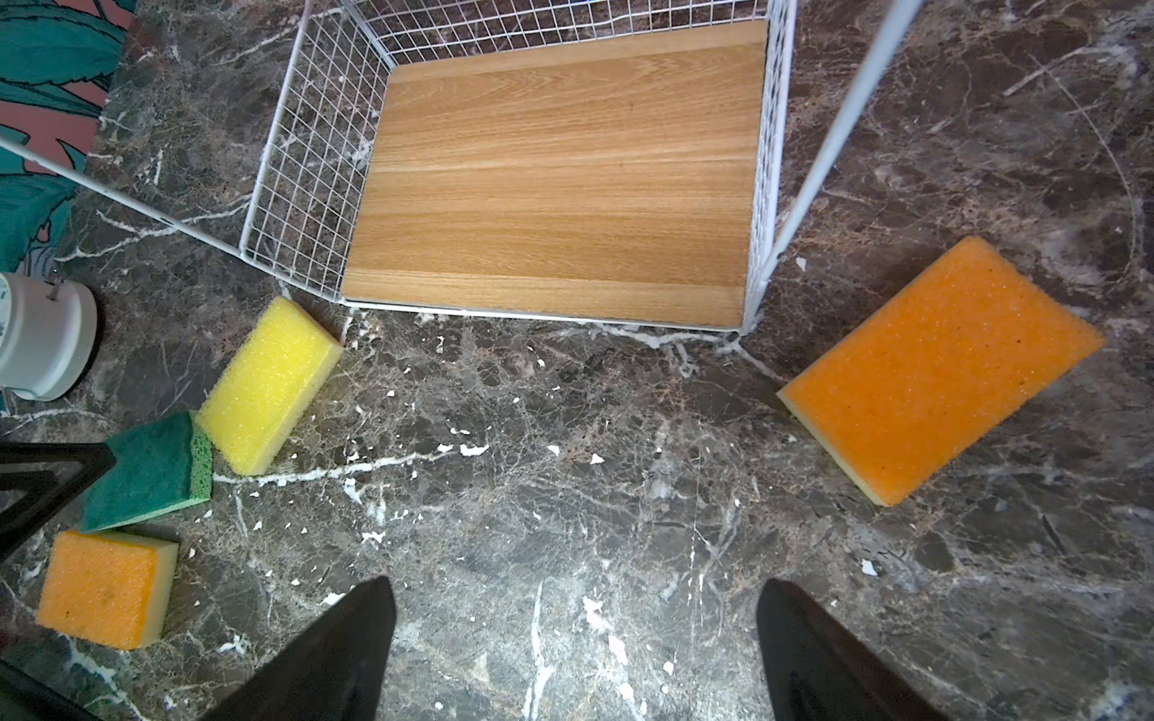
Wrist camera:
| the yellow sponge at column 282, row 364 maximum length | 11.9 cm. |
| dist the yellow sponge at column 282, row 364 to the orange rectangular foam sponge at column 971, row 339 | 42.9 cm. |
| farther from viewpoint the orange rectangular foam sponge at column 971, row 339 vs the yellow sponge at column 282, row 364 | The yellow sponge. |
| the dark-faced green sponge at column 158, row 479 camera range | 32.4 cm. |
